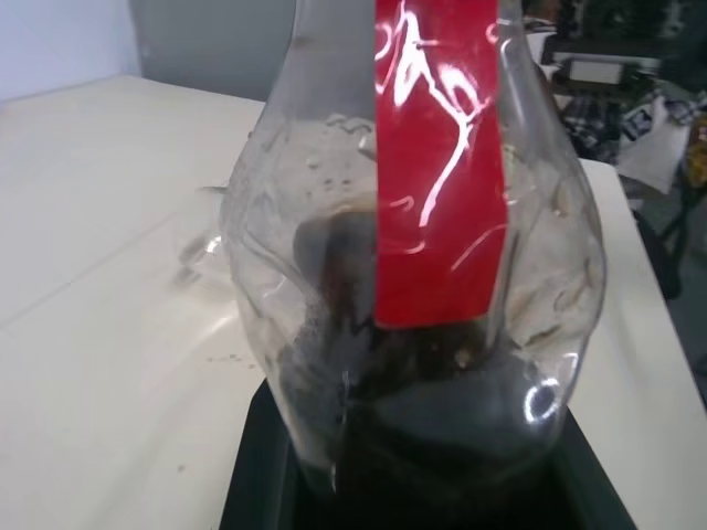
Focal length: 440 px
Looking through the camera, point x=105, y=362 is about 0.246 m away.
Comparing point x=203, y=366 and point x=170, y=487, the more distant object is point x=203, y=366.
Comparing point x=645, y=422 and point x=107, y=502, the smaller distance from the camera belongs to point x=107, y=502.
